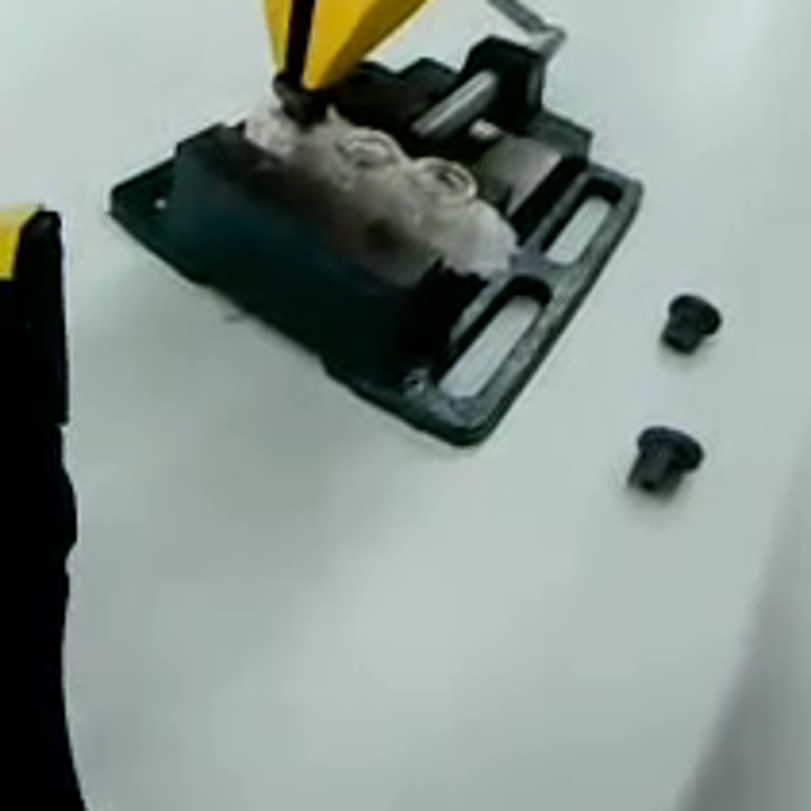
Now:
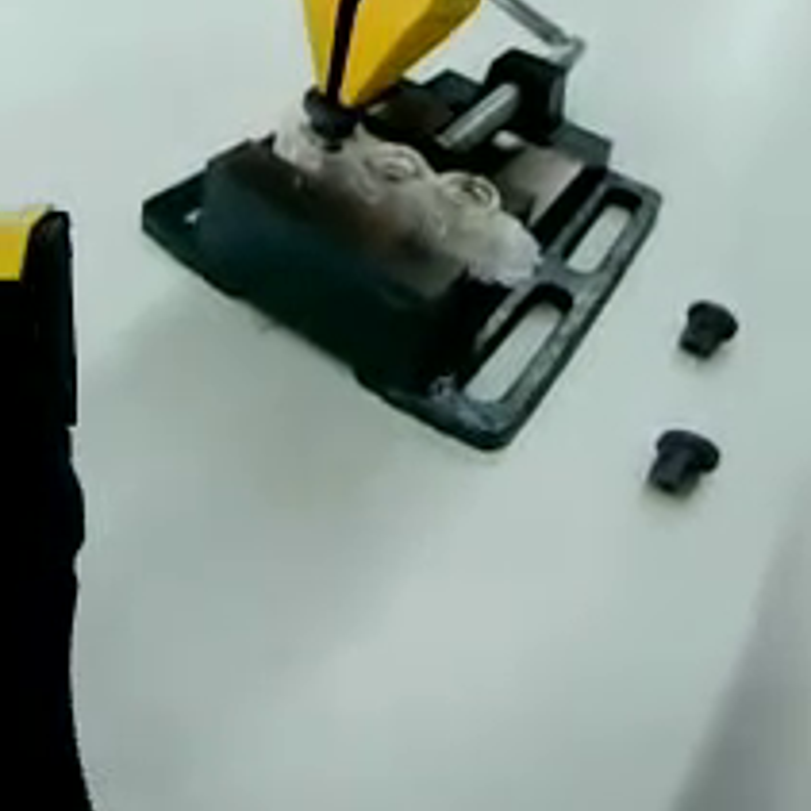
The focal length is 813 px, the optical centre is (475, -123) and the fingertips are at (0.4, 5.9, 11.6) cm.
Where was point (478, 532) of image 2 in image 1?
[455, 528]
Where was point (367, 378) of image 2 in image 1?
[337, 370]
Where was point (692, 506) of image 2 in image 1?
[677, 505]
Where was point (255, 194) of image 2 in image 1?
[224, 179]
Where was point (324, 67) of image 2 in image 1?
[283, 43]
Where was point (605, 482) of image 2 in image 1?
[585, 479]
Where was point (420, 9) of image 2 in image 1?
out of view
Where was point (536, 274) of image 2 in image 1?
[513, 266]
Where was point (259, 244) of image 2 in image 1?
[227, 230]
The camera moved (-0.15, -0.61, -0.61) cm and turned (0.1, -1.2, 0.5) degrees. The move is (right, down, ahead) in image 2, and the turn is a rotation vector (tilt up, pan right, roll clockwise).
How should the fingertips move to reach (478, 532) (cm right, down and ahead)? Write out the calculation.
Same point in image 1: (455, 528)
Lens distortion: too large to triangulate
Depth: about 15.9 cm
Right of the camera: about 0.1 cm
Down from the camera: about 16.9 cm
From the fingertips = (right, down, depth) - fingertips = (0.1, 16.9, 15.9) - (0.4, 5.9, 11.6) = (-0.3, 11.0, 4.3) cm
Between the fingers? no
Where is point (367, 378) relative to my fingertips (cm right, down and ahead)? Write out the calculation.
Same point in image 1: (337, 370)
Lens distortion: too large to triangulate
Depth: about 19.7 cm
Right of the camera: about -3.1 cm
Down from the camera: about 14.2 cm
From the fingertips = (right, down, depth) - fingertips = (-3.1, 14.2, 19.7) - (0.4, 5.9, 11.6) = (-3.5, 8.3, 8.1) cm
Between the fingers? no
